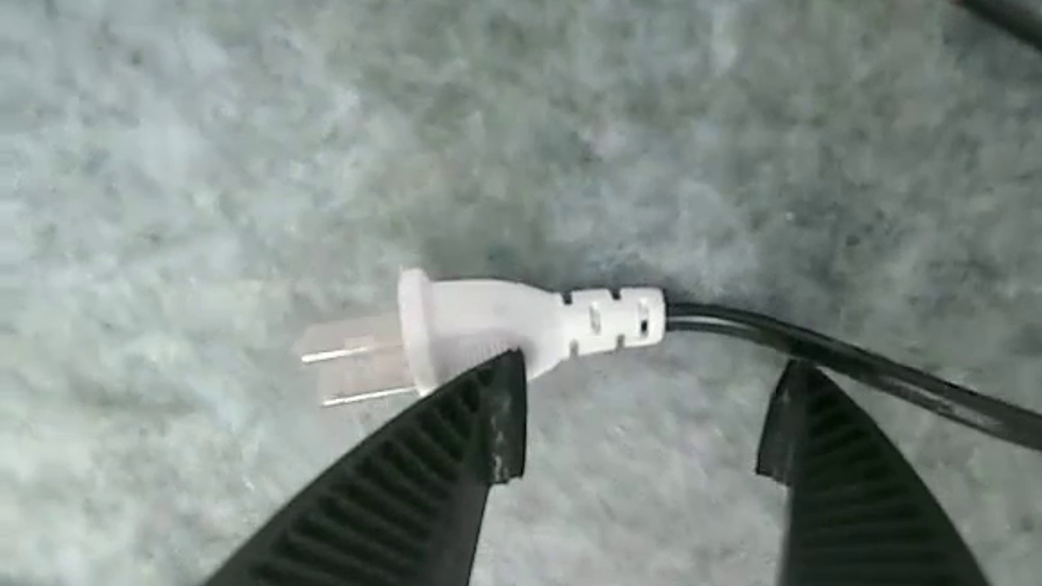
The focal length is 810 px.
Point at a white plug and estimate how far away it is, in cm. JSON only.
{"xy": [450, 328], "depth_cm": 12.1}
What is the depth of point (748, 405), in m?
0.133
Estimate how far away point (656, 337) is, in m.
0.125
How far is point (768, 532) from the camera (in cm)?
14.2
